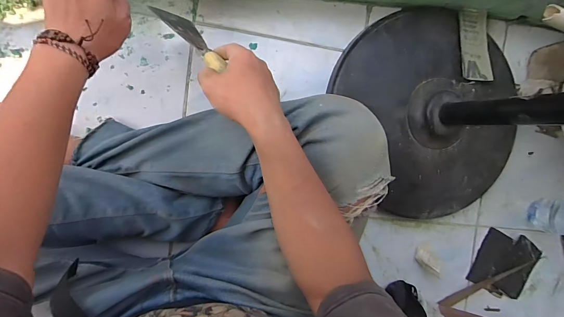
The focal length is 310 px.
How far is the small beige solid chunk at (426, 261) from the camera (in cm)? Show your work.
Edge pixels: (415, 249), (441, 275)
Real size ~ 7.0 cm
Size in pixels = sqrt((441 - 415)**2 + (275 - 249)**2) = 37 px
Distance = focal length * real size / size in pixels = 310 * 7.0 / 37 = 58.6 cm
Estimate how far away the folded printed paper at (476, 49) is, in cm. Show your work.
Edge pixels: (471, 8), (478, 81)
Real size ~ 13.2 cm
Size in pixels = sqrt((478 - 471)**2 + (81 - 8)**2) = 73 px
Distance = focal length * real size / size in pixels = 310 * 13.2 / 73 = 56.1 cm
